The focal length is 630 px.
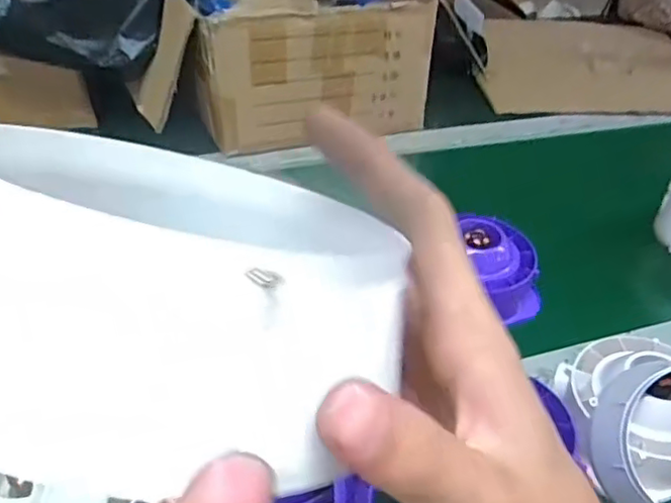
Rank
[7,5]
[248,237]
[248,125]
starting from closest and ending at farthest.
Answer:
[248,237], [7,5], [248,125]

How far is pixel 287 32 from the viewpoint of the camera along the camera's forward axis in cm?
78.1

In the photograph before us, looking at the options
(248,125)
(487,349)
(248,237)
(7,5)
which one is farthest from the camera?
(248,125)

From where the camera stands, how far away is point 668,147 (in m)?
1.157

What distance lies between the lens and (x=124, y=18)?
0.788m

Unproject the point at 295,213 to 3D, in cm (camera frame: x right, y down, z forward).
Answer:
(-1.2, -1.2, 22.4)

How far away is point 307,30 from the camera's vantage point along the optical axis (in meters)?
0.786

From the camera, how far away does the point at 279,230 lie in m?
0.221

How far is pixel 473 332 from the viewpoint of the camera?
176 millimetres

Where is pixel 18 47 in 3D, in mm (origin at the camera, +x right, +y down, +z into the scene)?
(-321, -202, 734)

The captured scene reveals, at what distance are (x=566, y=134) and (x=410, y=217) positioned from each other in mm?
840

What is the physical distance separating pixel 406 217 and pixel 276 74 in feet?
2.133

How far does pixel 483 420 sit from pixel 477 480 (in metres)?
0.027

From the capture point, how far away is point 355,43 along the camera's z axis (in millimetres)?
812

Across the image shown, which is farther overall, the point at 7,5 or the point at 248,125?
the point at 248,125

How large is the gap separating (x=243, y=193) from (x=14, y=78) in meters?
0.730

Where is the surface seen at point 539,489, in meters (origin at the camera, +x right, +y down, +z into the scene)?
(0.057, 0.066, 0.164)

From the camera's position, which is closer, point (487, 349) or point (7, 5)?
point (487, 349)

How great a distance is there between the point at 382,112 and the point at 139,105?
11.94 inches

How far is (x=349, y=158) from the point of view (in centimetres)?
18.9

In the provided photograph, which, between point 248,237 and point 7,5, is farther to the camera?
point 7,5

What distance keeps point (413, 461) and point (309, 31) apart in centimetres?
71.7

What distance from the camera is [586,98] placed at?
1134 millimetres
